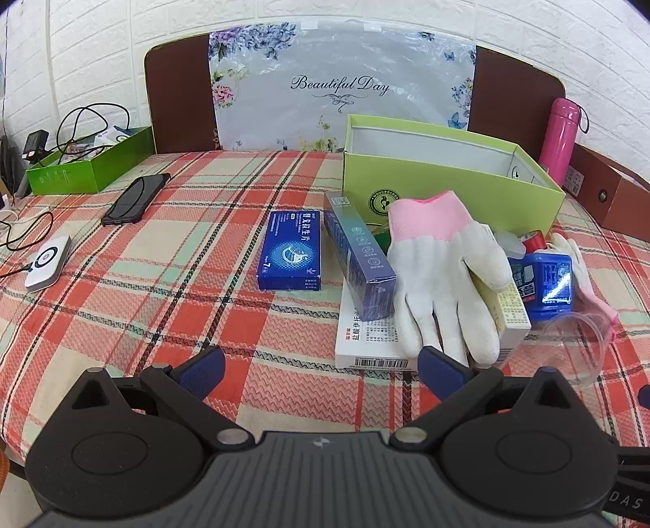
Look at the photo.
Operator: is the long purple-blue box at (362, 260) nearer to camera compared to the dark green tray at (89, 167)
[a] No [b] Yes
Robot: [b] Yes
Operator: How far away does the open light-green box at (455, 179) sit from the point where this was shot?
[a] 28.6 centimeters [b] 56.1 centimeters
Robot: [a] 28.6 centimeters
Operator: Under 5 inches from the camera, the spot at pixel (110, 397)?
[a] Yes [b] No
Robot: [a] Yes
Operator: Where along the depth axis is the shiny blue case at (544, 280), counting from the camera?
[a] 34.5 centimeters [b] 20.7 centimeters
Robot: [b] 20.7 centimeters
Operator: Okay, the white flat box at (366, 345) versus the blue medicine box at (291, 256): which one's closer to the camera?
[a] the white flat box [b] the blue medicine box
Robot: [a] the white flat box
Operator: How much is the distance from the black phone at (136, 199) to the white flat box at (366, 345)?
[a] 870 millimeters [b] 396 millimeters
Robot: [b] 396 millimeters
